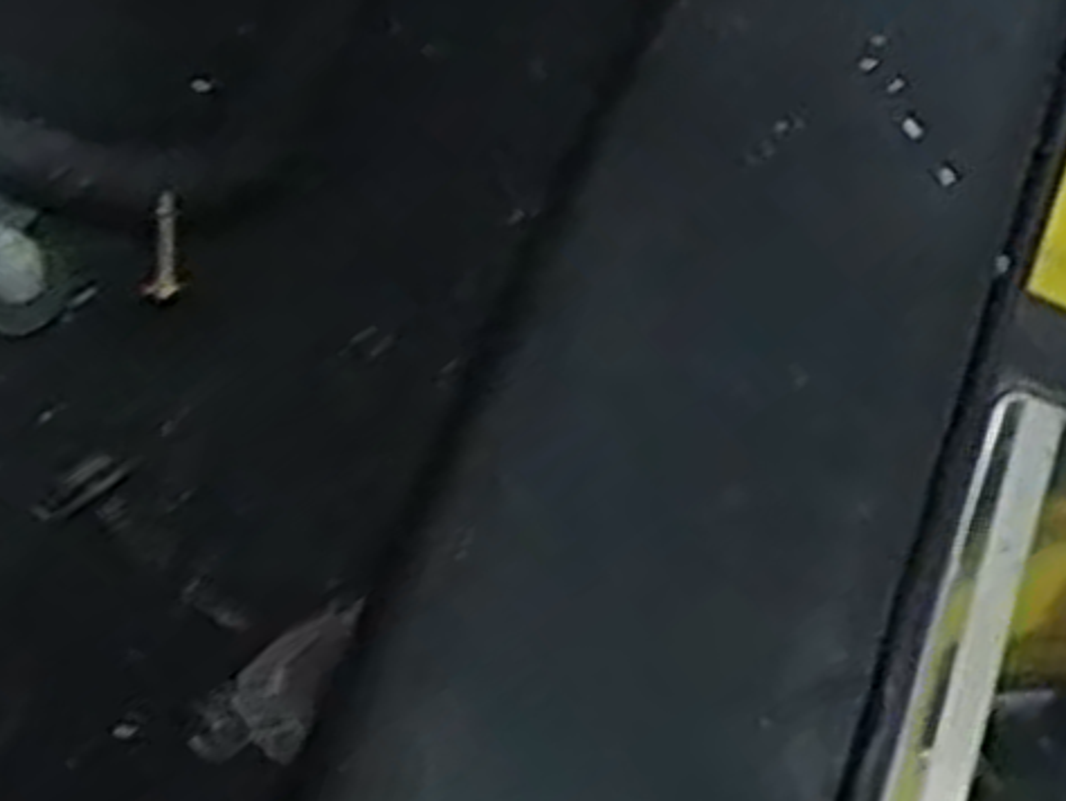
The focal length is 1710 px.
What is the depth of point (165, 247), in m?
0.28
